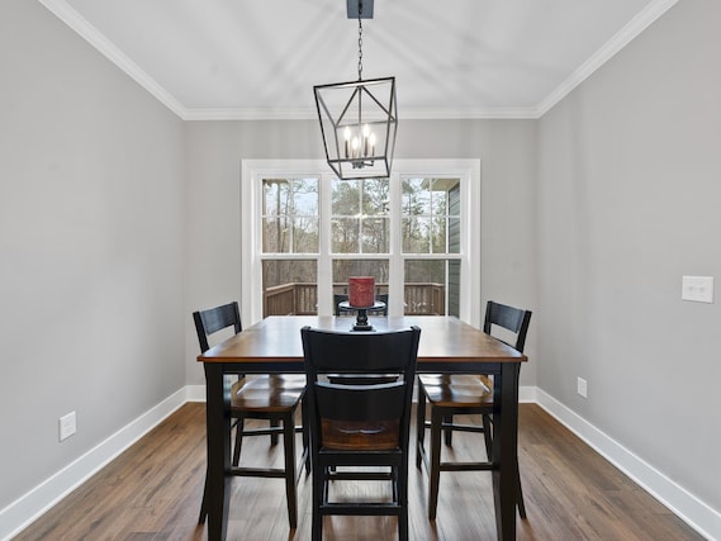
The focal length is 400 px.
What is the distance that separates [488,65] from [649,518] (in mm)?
2772

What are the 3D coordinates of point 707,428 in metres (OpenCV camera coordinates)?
(1.58, 0.72, 1.84)

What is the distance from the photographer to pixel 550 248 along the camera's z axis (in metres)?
3.31

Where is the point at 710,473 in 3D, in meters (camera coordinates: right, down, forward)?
(1.57, 0.91, 1.83)

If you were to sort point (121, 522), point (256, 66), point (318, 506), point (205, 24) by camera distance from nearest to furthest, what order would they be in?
point (318, 506) < point (121, 522) < point (205, 24) < point (256, 66)

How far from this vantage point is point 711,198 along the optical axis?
1.82 meters

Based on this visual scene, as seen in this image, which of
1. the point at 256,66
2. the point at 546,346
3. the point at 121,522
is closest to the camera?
the point at 121,522

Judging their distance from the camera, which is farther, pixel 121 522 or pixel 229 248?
pixel 229 248

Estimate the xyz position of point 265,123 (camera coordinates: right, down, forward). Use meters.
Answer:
(-0.84, -1.30, 3.56)

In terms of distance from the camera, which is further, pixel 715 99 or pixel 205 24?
pixel 205 24

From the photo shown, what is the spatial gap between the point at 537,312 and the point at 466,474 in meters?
1.73

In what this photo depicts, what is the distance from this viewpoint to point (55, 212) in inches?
82.2

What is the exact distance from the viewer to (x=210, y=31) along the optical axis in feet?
7.78

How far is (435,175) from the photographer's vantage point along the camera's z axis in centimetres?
367

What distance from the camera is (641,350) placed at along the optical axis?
89.5 inches

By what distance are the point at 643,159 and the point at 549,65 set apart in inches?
39.1

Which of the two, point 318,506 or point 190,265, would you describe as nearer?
point 318,506

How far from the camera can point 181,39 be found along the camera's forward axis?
2.46 metres

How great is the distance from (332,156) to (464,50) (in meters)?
1.49

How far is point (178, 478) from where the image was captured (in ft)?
7.58

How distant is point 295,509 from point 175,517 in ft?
2.02

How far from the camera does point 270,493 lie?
216 centimetres

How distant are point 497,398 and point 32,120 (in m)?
2.54
